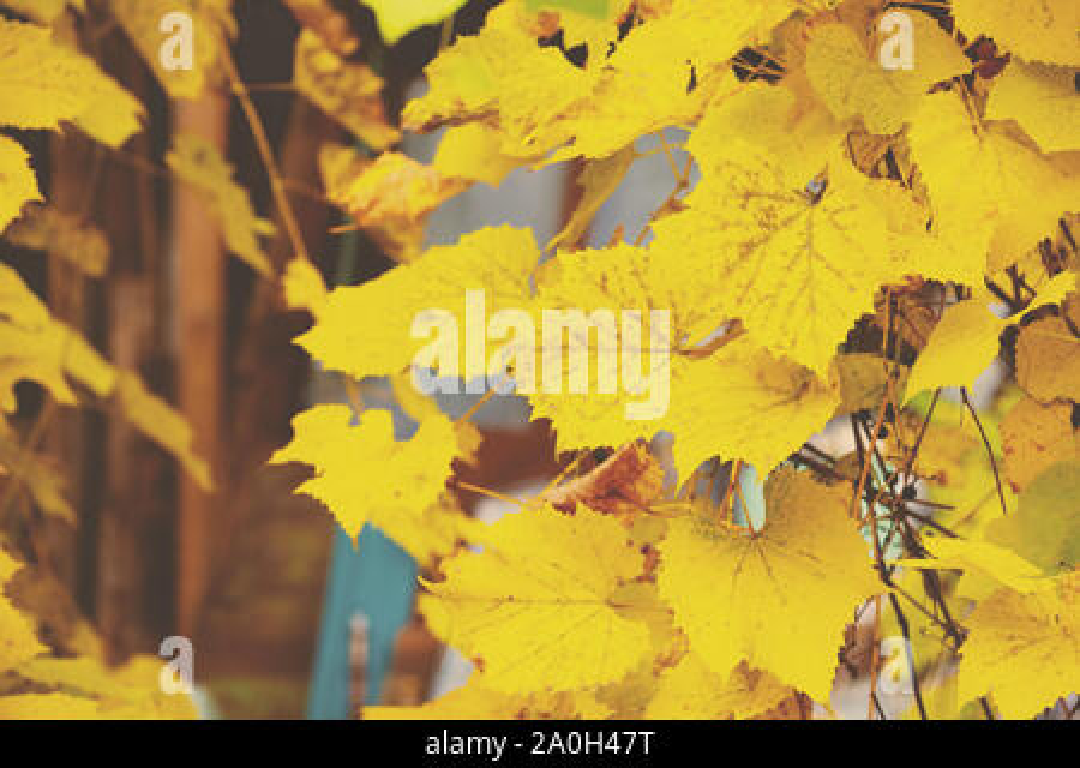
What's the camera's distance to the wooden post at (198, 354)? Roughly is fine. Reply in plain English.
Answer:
The camera is 249 cm from the wooden post at (198, 354).
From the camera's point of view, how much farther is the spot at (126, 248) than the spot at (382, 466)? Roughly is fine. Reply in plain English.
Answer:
About 123 cm.
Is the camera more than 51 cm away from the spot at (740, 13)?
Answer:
yes
